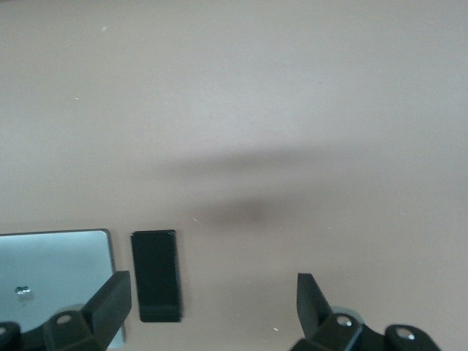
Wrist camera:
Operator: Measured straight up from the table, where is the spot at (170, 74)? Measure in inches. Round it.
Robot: 0
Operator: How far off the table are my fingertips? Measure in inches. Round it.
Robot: 11
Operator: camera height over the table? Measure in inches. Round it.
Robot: 17
